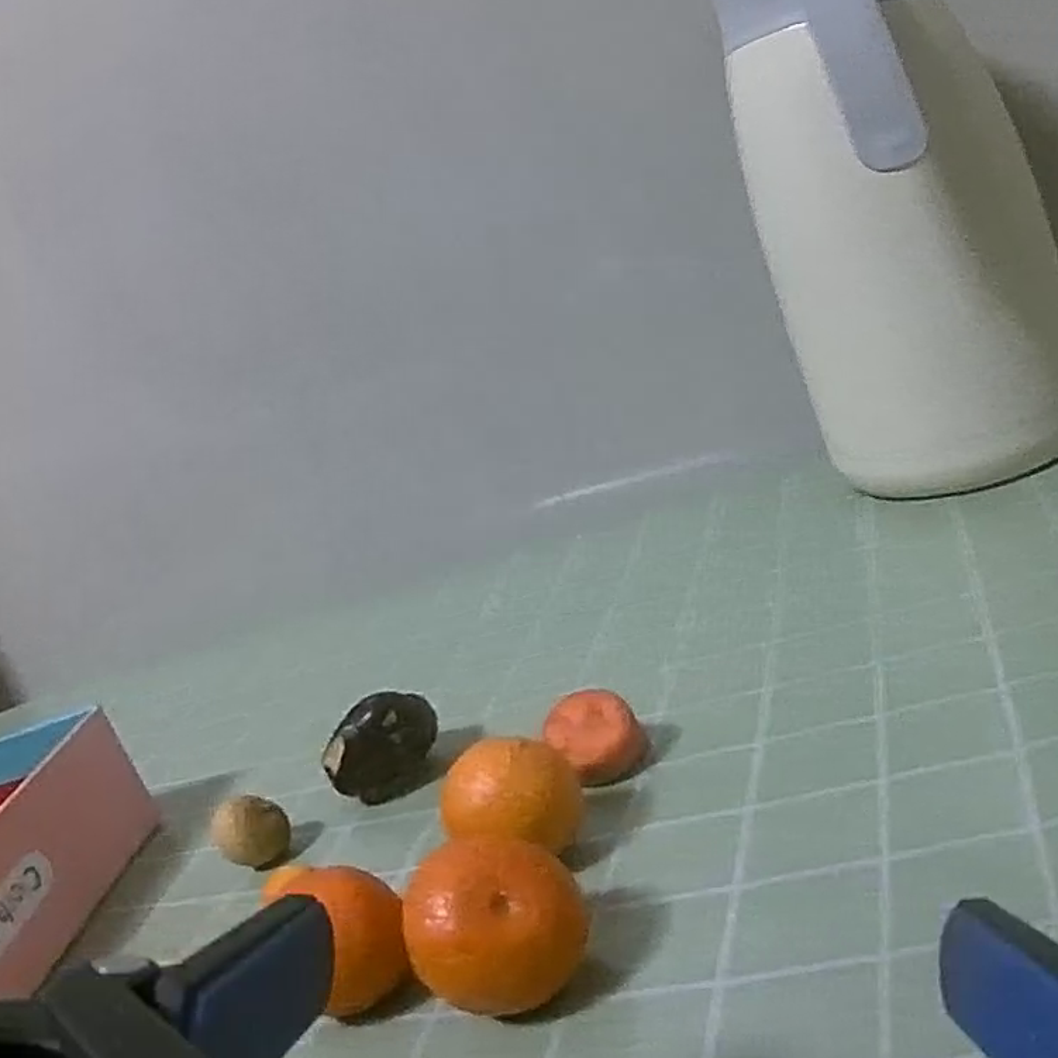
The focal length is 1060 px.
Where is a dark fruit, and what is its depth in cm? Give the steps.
Pixel: (372, 758)
Edges: (354, 798), (407, 693)
Size in pixels = sqrt((407 - 354)^2 + (798 - 693)^2) = 118 px
Physical size: about 4.2 cm
Distance = focal length * physical size / size in pixels = 1060 * 4.2 / 118 = 37.7 cm
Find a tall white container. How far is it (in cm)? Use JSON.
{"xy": [896, 204], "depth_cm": 37.9}
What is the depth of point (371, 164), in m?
0.55
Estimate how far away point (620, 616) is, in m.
0.45
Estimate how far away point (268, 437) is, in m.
0.64
